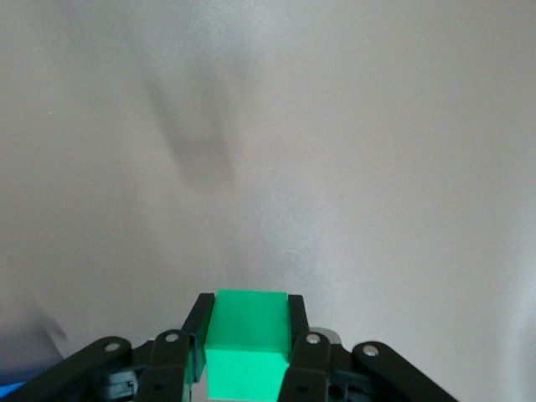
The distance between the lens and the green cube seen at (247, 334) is 132 millimetres.
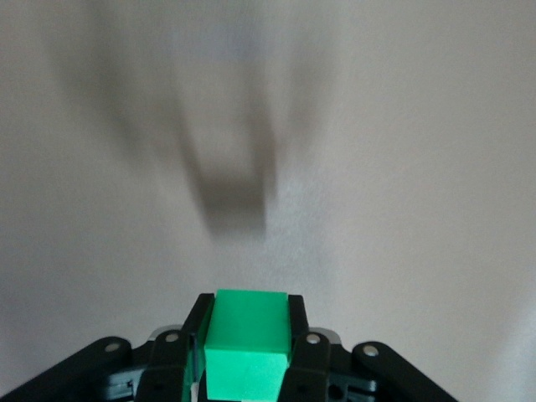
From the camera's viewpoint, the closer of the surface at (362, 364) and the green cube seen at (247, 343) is the surface at (362, 364).
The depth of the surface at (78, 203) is 205 millimetres.
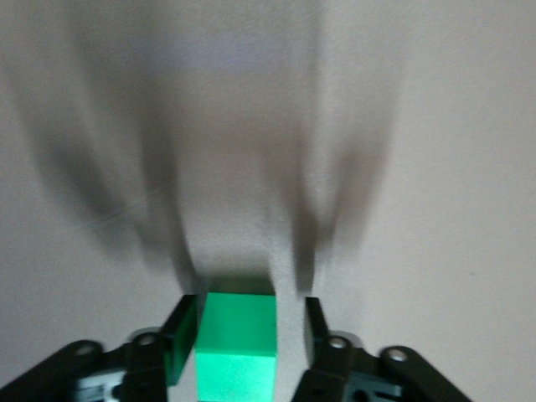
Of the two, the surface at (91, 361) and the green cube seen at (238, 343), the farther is the green cube seen at (238, 343).
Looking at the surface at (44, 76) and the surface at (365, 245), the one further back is the surface at (365, 245).
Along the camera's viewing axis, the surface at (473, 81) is 123 millimetres out.
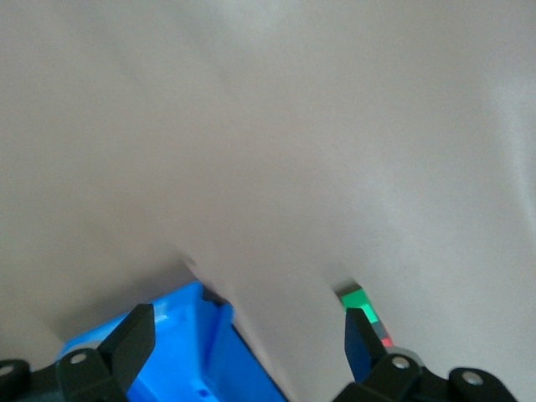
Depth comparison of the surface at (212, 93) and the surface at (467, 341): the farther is the surface at (467, 341).
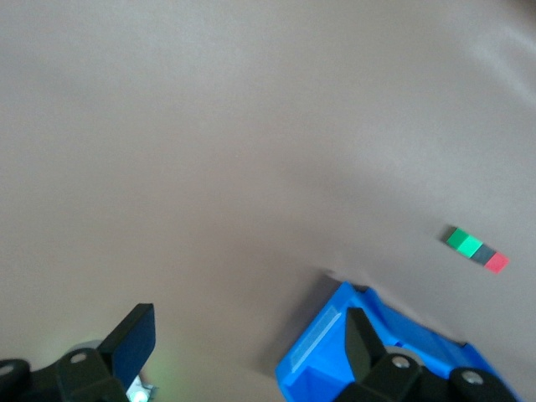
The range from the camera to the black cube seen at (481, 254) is 567 millimetres.
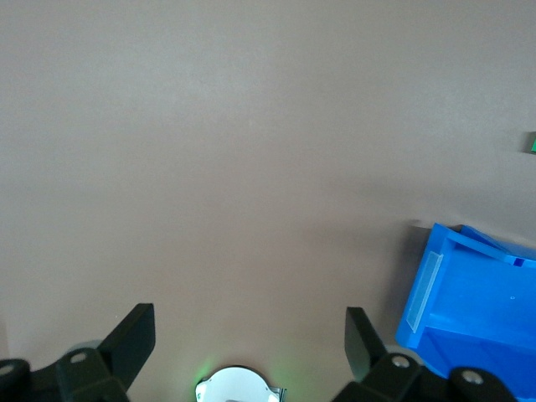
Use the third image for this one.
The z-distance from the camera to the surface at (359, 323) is 174 millimetres.
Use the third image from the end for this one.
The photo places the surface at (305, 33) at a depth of 344 millimetres.
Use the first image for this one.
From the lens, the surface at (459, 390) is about 326 millimetres away.
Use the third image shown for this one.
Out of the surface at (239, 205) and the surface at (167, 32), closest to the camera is the surface at (167, 32).
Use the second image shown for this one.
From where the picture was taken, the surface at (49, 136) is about 185 millimetres away.
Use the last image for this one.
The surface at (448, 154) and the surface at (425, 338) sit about 344 millimetres from each other.
